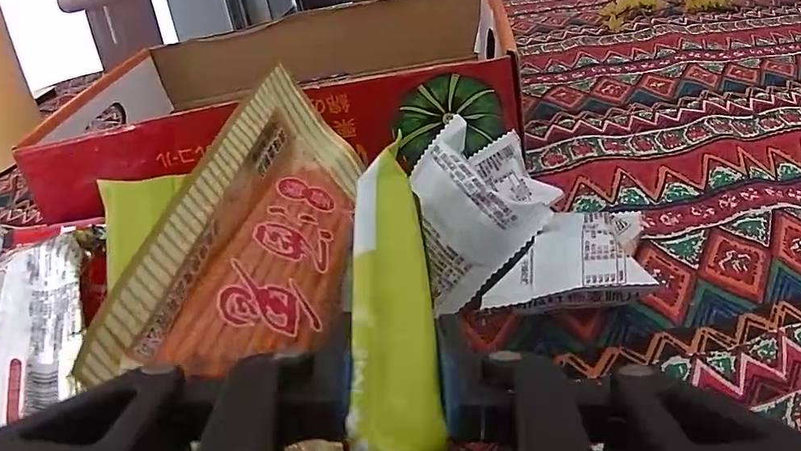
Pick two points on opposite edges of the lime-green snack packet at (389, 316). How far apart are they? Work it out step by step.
Real span: about 1.6 cm
Endpoints: (351, 320), (433, 313)
Span in the image = sqrt((433 - 351)^2 + (320 - 313)^2) = 82 px
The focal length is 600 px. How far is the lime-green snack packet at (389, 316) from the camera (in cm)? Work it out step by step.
Distance from the camera = focal length * real span / span in the image = 600 * 1.6 / 82 = 11.7 cm
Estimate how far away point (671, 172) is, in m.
0.297
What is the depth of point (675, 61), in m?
0.430
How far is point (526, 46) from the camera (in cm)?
53.2
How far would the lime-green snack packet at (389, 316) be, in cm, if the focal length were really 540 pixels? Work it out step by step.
Distance from the camera = focal length * real span / span in the image = 540 * 1.6 / 82 = 10.5 cm
